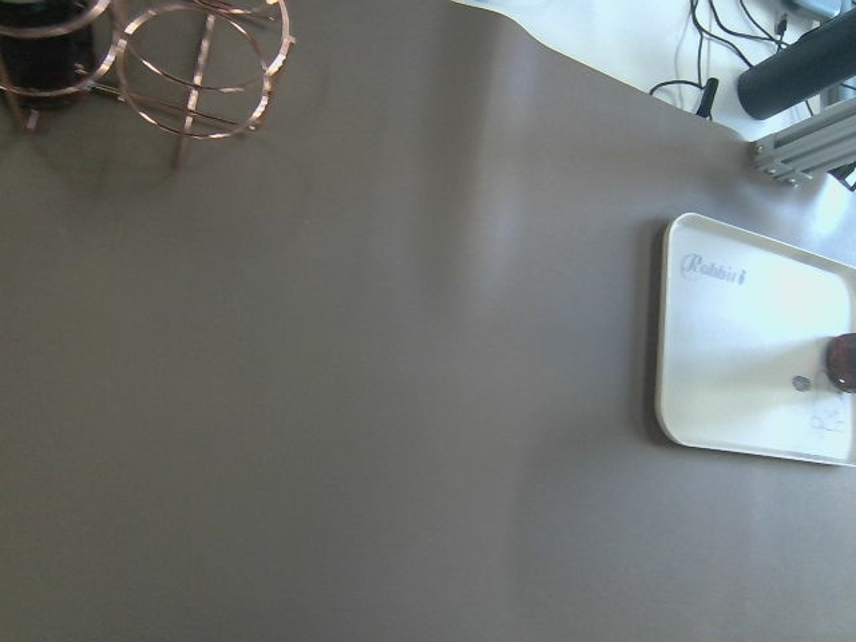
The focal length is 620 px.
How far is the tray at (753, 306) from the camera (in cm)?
63.7
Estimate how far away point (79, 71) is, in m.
0.365
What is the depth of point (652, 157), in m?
0.603
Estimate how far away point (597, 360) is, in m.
0.541
